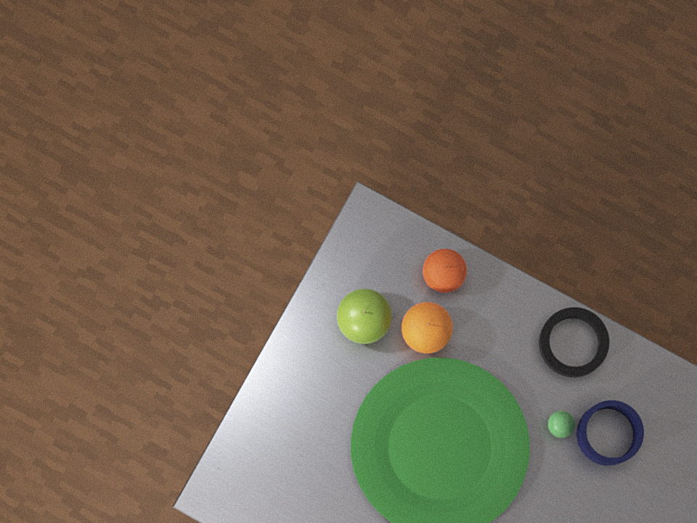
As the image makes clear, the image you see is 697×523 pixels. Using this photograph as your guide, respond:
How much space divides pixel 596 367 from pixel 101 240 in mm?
1186

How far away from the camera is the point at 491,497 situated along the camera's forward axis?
2.719 m

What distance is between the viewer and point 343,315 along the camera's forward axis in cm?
271.3

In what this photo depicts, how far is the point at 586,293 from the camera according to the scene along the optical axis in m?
3.537

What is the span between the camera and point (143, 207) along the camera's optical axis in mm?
3561

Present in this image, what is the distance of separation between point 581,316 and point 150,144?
1149mm

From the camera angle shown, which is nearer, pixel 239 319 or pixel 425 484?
pixel 425 484

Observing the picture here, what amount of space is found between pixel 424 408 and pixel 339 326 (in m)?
0.178

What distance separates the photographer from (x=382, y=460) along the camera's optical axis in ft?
8.964

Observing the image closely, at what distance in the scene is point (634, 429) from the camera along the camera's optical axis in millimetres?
2735

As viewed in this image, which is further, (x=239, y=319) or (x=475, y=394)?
(x=239, y=319)

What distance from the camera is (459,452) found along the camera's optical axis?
2.738 metres

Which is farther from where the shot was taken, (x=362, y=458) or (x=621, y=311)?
(x=621, y=311)

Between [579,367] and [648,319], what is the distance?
82.3cm

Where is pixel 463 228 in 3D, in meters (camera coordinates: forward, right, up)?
(3.558, 0.222, 0.064)

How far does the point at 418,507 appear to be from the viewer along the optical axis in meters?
2.718

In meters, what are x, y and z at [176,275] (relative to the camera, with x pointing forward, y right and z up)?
(3.538, -0.330, -0.027)
